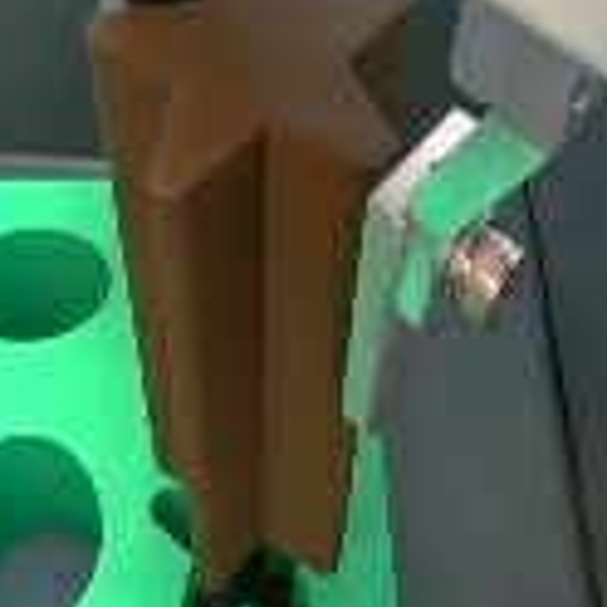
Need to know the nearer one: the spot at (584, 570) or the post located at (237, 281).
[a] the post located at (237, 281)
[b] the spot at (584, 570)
a
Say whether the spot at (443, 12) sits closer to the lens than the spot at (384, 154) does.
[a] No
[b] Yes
a
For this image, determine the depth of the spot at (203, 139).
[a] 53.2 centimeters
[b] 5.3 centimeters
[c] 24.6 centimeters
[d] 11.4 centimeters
d
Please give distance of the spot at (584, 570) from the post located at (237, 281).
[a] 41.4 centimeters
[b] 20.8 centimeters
b
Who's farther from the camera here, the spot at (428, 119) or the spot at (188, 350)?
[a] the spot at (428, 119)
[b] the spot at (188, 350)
a
